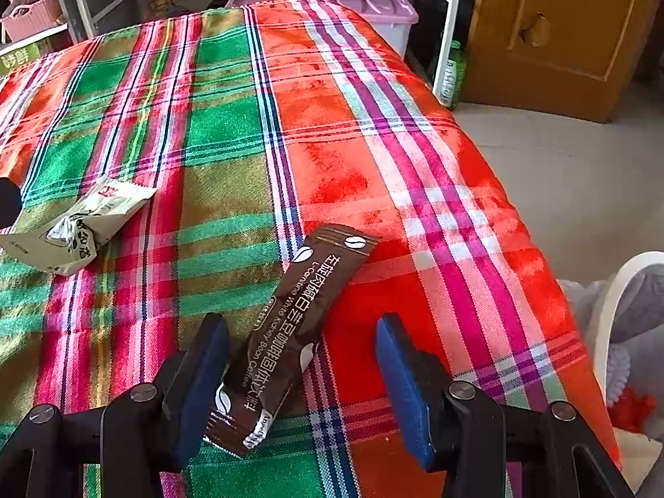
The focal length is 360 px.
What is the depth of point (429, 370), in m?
0.086
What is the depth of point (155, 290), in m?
0.133
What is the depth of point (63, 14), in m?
0.680
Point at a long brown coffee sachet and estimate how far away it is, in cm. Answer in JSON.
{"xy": [290, 337], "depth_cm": 11.5}
